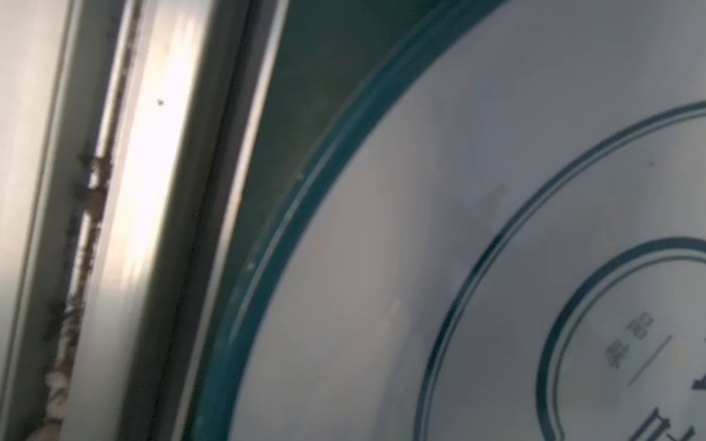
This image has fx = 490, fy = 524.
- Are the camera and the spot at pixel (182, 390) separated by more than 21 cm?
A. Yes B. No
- B.
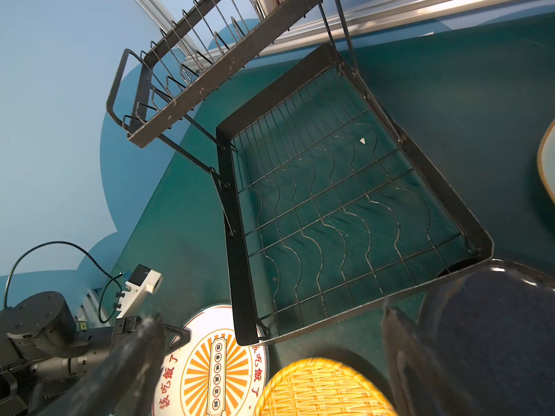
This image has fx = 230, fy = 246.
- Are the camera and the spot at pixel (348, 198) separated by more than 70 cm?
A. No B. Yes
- A.
